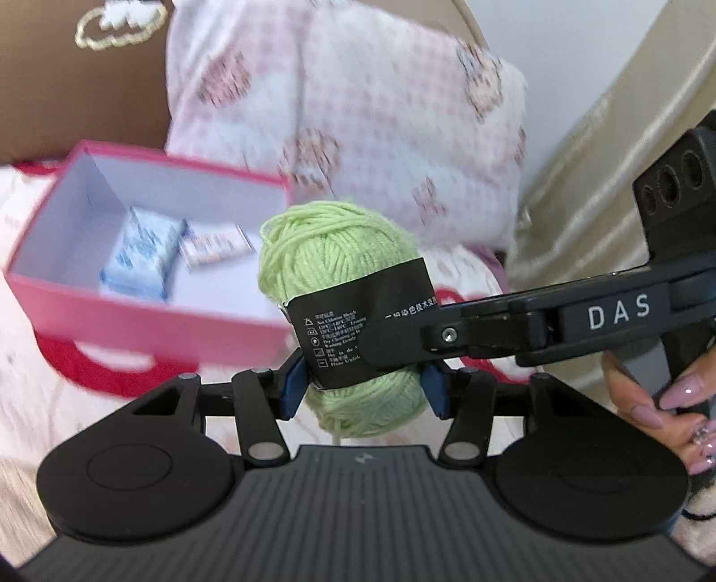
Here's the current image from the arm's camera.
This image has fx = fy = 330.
Question: In this picture, how far from the camera is the pillow seen at 358,113 (millimetres)? No need to be exact.
Answer: 446 millimetres

Question: From the camera, how far is the yarn ball seen at 340,287 (millimetres)? No need to be exact.
Answer: 134 millimetres

Question: Estimate the camera's range to pixel 241,76. (in millimetres) No need to be exact.
Answer: 359 millimetres

Question: From the camera, how far is pixel 286,42 (millimetres)? No need to be exact.
Answer: 356 millimetres

Question: the depth at pixel 448,332 (millimetres)? No need to be exact.
Answer: 101 millimetres

Question: What's the distance from my viewpoint to pixel 214,158 (millimetres)? No need to be exact.
Answer: 377 millimetres

Question: depth from camera for pixel 399,166
(in millimetres) No need to be exact.
Answer: 501 millimetres

Question: How far into the scene is pixel 487,292, counting from the camera (millimetres)? No need to be exact.
Answer: 597 millimetres

